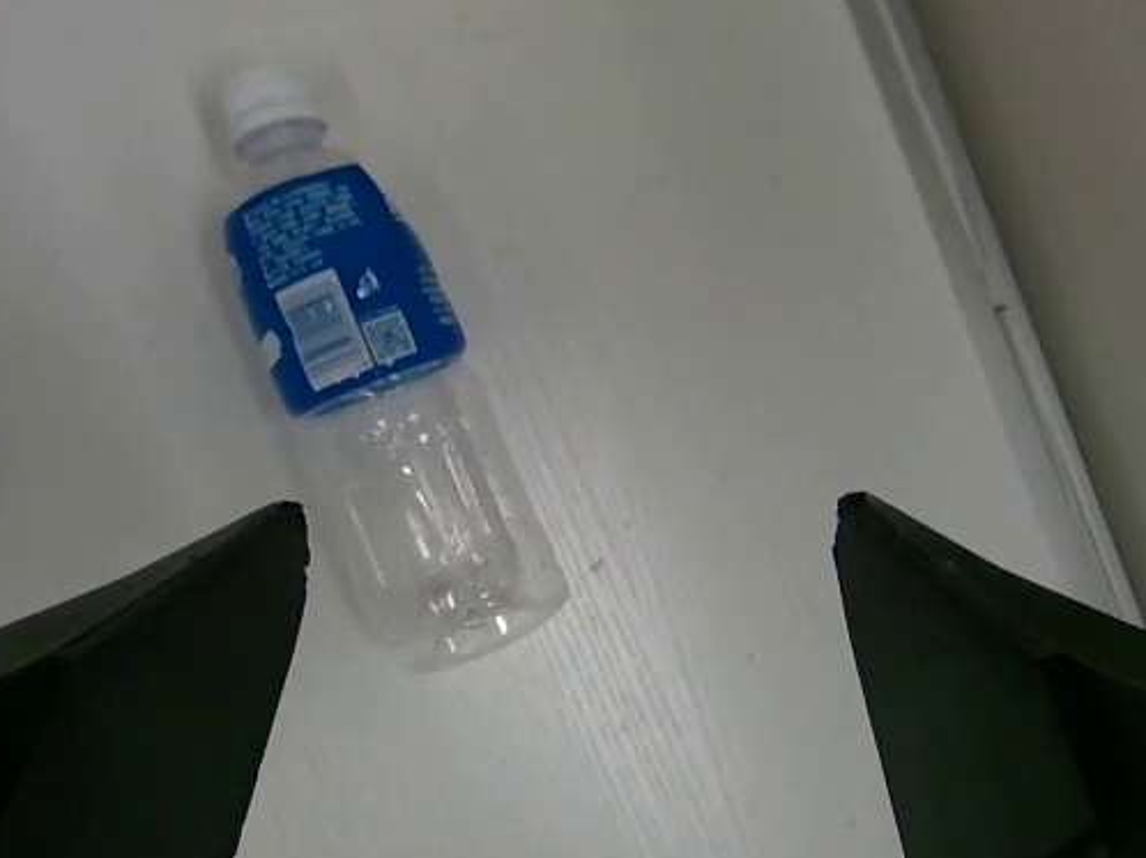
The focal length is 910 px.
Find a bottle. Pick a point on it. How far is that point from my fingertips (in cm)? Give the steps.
Where the fingertips would meet: at (570, 520), depth ~ 14.9 cm
Bottle: at (422, 511), depth ~ 34.6 cm
Forward = object depth - fingertip depth = 34.6 - 14.9 = 19.7 cm
Right of the fingertips ~ -6.3 cm
Down from the fingertips ~ 2.2 cm
Total distance = sqrt(forward**2 + right**2 + down**2) = sqrt(19.7**2 + (-6.3)**2 + 2.2**2) = 20.8 cm
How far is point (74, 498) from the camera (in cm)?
31.0
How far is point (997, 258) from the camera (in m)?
0.457
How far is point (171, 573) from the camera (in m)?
0.110
